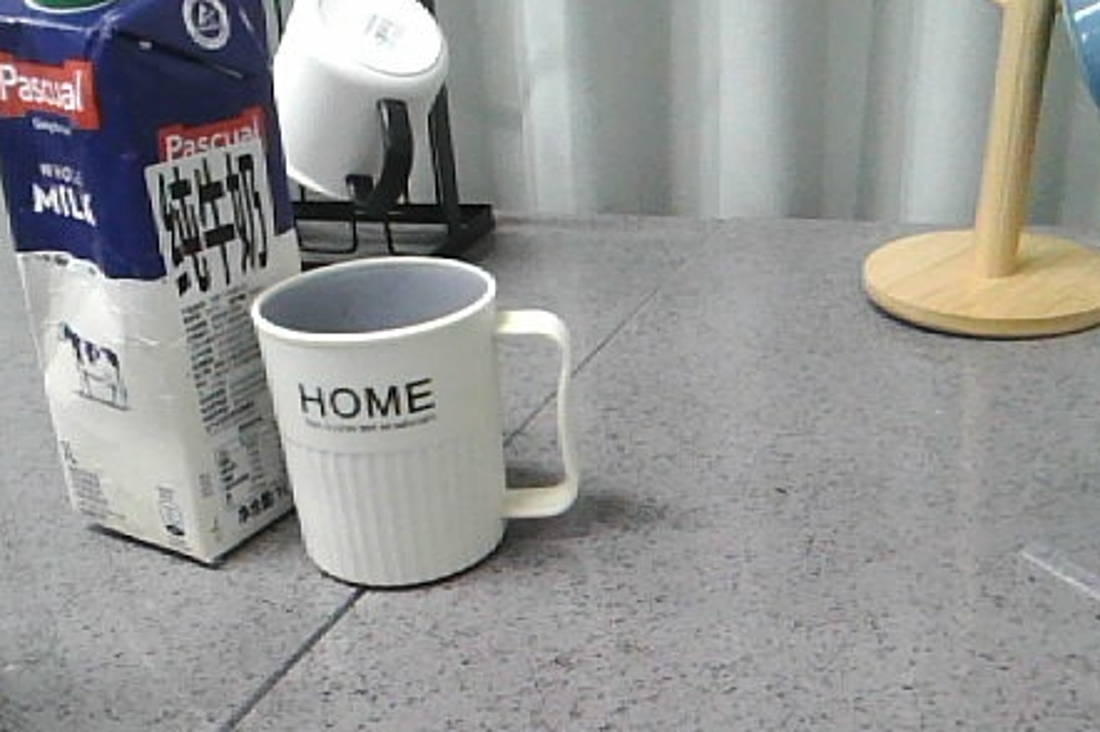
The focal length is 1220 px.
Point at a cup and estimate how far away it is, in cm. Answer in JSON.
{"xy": [379, 347], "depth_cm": 38.4}
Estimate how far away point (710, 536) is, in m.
0.450
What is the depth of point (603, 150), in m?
0.811
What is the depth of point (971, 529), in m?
0.440
